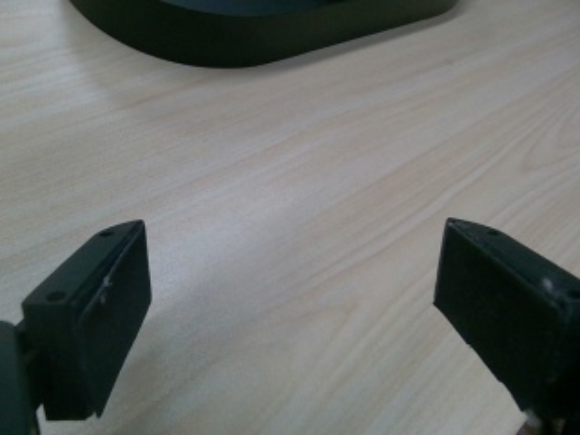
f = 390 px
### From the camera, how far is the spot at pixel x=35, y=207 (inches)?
Maybe 5.2in.

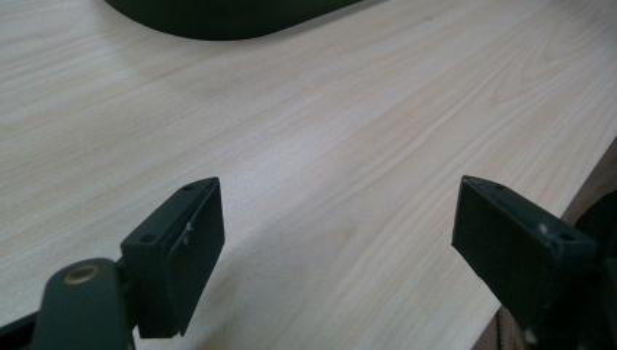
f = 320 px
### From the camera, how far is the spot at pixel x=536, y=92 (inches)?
Maybe 8.7in.

